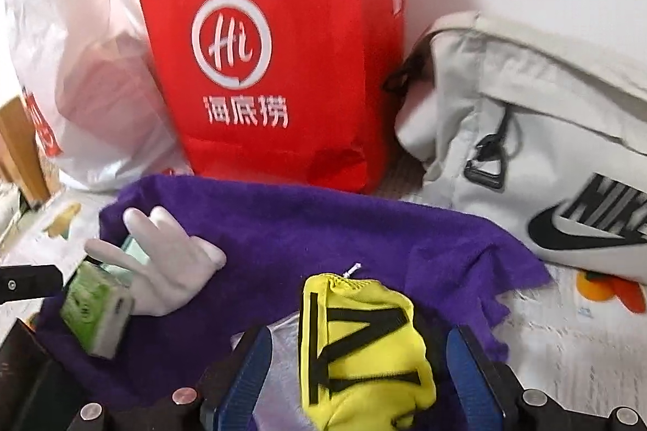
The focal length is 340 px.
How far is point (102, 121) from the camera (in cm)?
27.1
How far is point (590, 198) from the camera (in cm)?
20.3
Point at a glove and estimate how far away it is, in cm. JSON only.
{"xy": [183, 262], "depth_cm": 23.4}
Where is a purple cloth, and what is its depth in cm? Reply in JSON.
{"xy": [451, 262], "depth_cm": 23.4}
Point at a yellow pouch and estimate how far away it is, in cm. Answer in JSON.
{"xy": [366, 373], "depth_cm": 17.9}
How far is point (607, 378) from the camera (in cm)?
18.7
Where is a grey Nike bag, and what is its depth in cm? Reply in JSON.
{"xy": [613, 170], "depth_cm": 18.8}
